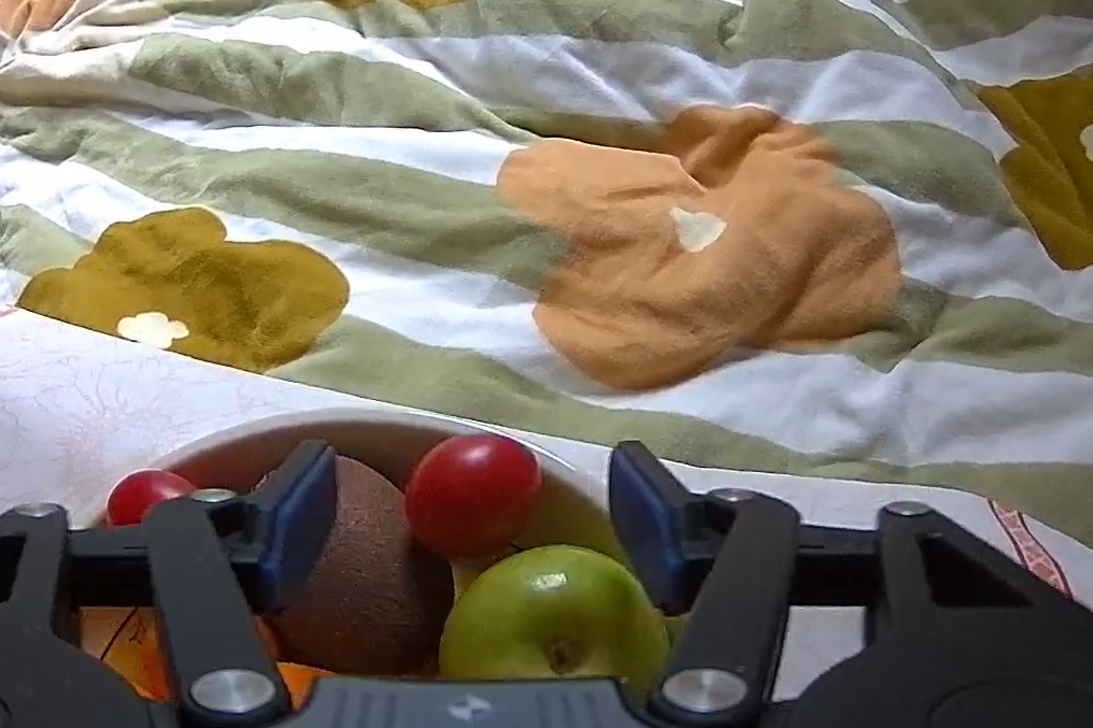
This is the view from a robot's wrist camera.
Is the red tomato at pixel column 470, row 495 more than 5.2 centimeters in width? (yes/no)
No.
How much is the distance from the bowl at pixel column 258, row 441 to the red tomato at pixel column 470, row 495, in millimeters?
69
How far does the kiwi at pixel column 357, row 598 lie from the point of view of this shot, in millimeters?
181
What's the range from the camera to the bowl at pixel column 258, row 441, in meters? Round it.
0.22
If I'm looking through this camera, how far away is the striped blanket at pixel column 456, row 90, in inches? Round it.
26
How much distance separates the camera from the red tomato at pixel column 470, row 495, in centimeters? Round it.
18
